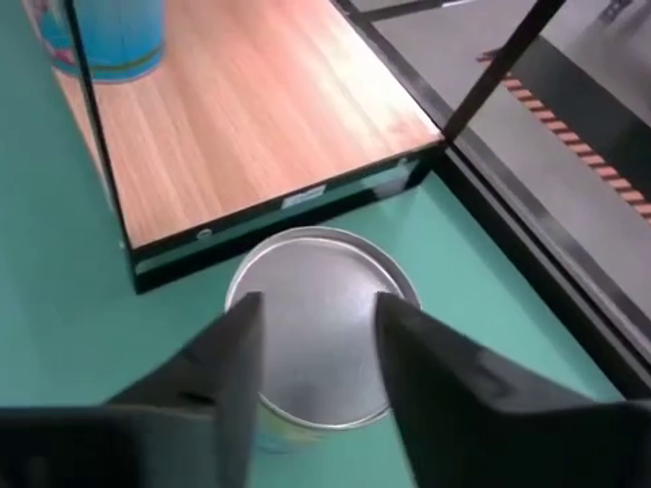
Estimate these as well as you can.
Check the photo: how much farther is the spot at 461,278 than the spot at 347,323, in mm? 142 mm.
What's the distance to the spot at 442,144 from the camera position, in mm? 284 mm.
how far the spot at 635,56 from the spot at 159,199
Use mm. 2609 mm.
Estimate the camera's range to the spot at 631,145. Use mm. 1814 mm.
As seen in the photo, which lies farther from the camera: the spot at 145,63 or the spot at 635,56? The spot at 635,56.
